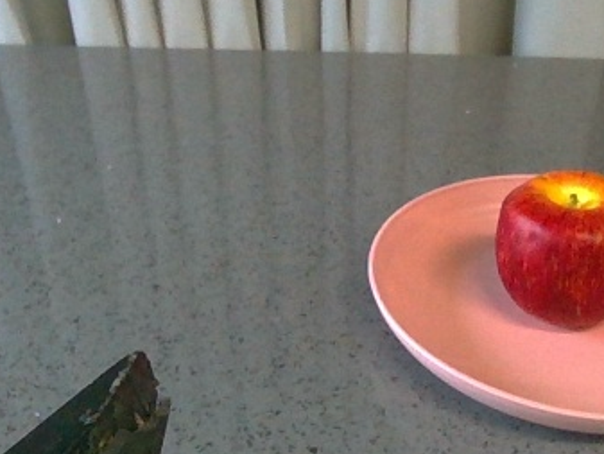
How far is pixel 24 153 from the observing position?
539mm

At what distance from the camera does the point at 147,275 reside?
395 millimetres

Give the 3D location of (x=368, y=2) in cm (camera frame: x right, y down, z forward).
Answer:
(6.6, -22.1, 69.9)

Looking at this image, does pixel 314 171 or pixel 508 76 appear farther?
pixel 508 76

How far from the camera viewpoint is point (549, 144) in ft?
1.740

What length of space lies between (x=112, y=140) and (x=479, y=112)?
29.4 cm

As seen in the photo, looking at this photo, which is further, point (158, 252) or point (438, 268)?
point (158, 252)

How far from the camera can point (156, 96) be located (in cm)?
63.1

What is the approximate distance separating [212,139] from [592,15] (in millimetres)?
405

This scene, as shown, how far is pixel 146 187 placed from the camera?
0.485 m

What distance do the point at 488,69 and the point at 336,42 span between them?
0.522 ft

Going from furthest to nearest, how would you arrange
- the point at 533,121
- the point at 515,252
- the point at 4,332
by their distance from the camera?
1. the point at 533,121
2. the point at 4,332
3. the point at 515,252

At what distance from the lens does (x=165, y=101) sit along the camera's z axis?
2.043 feet

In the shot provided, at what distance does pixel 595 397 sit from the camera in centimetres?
29.5

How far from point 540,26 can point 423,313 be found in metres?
0.468

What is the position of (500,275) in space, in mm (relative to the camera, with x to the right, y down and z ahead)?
(96, 23, 338)

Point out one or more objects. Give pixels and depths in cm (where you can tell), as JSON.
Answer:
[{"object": "plate", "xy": [425, 336]}, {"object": "apple", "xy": [572, 244], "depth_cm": 29.9}]

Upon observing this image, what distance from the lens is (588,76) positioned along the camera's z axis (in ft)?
2.158
